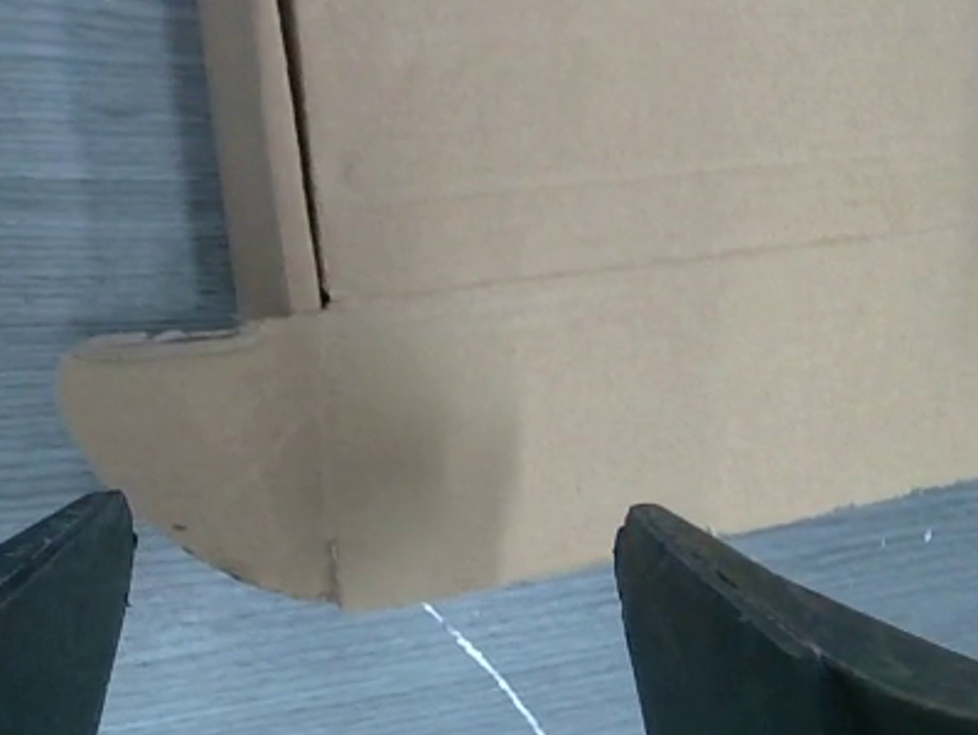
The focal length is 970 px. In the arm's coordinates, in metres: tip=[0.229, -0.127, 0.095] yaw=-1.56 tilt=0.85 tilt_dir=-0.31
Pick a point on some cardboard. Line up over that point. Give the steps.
Cardboard: pixel (691, 161)
Going straight down, the gripper lands at: (320, 482)
Offset right in the image ≈ 0.074 m
Offset up in the image ≈ 0.061 m
Image right, in the arm's axes = (cos(yaw), sin(yaw)) = (cos(-1.56), sin(-1.56)) = (0.011, -1.000)
Image up, in the arm's axes = (-sin(yaw), cos(yaw)) = (1.000, 0.011)
Move = offset right × image right + offset up × image up = 0.074 × (0.011, -1.000) + 0.061 × (1.000, 0.011) = (0.062, -0.073) m
Goal = tip + move = (0.229, -0.127) + (0.062, -0.073) = (0.291, -0.200) m
Distance to move = √(0.062² + (-0.073)²) = 0.096 m
Lined up already (within 0.02 m)? 0.096 ≥ 0.02, so no
